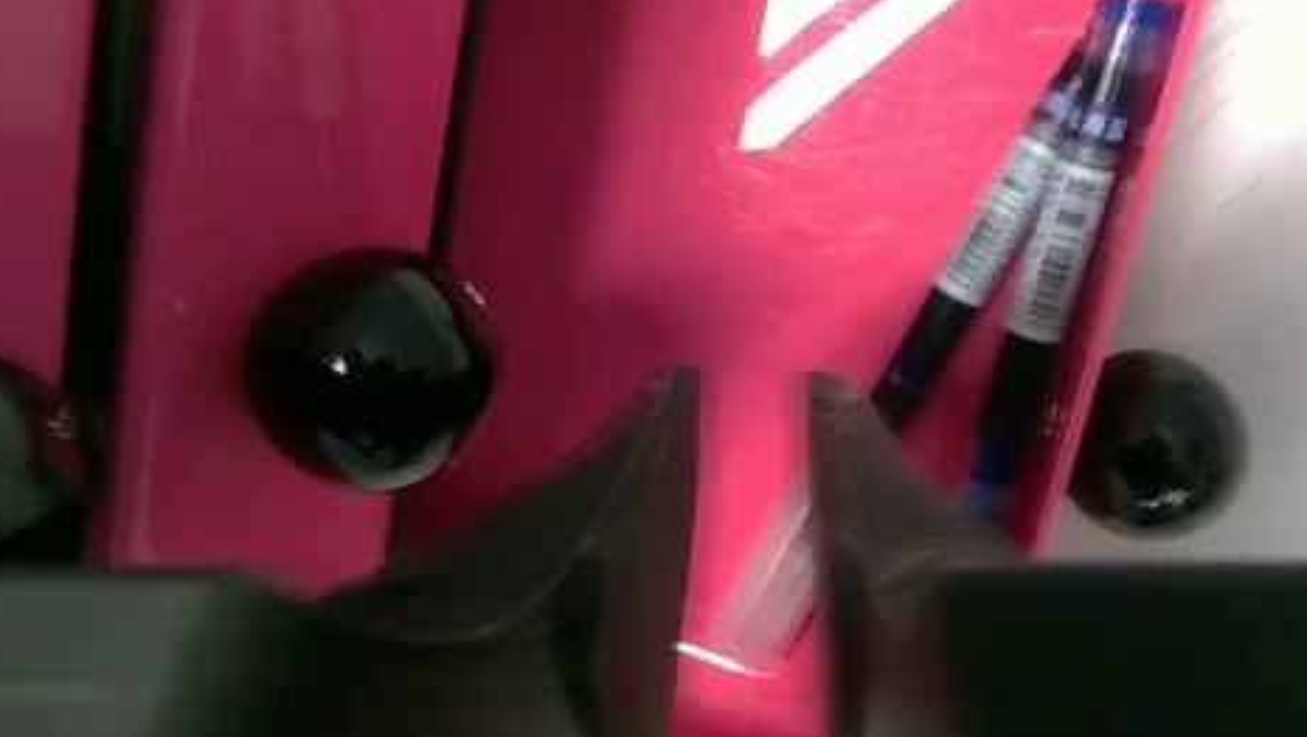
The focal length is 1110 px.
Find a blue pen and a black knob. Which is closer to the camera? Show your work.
Blue pen: at (1052, 271), depth ≈ 18.0 cm
Black knob: at (372, 355), depth ≈ 12.8 cm
Depths: 12.8 < 18.0
Closer to the camera: black knob
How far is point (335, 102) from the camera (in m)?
0.134
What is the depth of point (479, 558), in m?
0.083
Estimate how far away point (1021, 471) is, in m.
0.184
